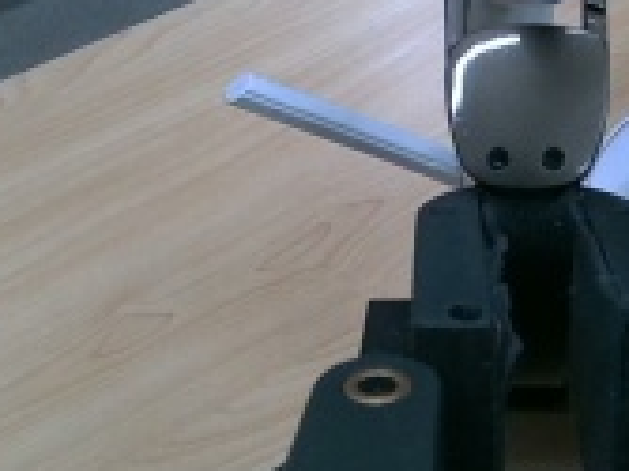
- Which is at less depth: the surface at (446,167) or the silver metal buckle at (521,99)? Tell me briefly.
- The silver metal buckle at (521,99) is in front.
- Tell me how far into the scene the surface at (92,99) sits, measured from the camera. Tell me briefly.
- 42.3 centimetres or so.
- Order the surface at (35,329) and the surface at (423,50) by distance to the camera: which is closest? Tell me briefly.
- Pretty sure it's the surface at (35,329).
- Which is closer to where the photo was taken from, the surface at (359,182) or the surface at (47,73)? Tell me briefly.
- I'd say the surface at (359,182).
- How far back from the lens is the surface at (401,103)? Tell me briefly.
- Around 38.9 centimetres.
